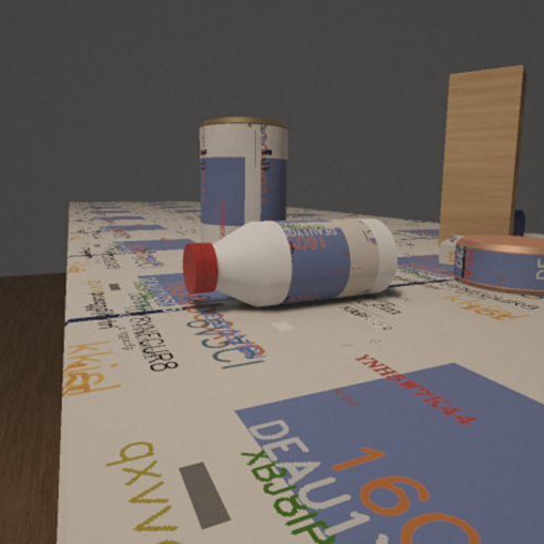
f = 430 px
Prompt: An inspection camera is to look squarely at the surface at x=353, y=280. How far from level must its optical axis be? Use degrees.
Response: 23

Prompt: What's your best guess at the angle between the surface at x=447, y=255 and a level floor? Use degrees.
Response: 90

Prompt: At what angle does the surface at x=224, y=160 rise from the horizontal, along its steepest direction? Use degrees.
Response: 90

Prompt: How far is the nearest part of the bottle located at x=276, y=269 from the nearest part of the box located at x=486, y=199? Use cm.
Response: 27.5

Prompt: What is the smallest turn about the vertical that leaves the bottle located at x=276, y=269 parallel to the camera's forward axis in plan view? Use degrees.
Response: 64

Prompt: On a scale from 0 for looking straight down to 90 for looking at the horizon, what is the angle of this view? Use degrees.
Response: 79

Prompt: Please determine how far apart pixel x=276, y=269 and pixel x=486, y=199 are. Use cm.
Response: 38.4

